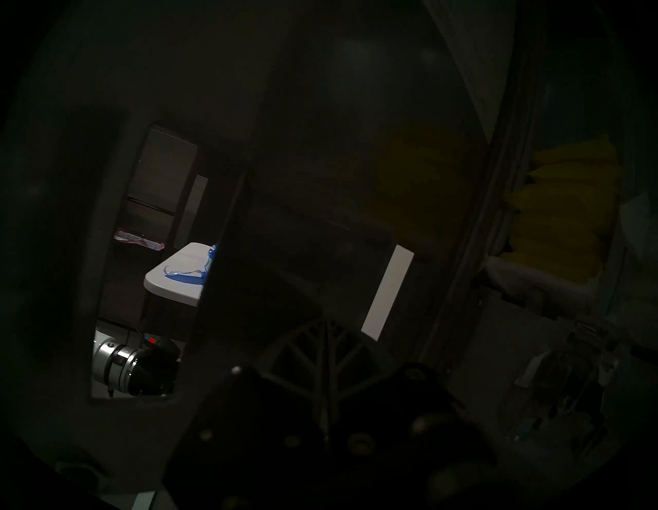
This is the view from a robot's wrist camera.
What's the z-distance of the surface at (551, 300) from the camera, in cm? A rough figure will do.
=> about 16 centimeters
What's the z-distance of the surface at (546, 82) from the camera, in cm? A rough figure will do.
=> about 20 centimeters
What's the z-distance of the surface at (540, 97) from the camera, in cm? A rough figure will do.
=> about 20 centimeters
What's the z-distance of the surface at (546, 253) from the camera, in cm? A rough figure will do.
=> about 18 centimeters
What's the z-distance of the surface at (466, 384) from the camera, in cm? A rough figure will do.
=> about 20 centimeters
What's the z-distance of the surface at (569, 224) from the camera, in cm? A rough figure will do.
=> about 16 centimeters
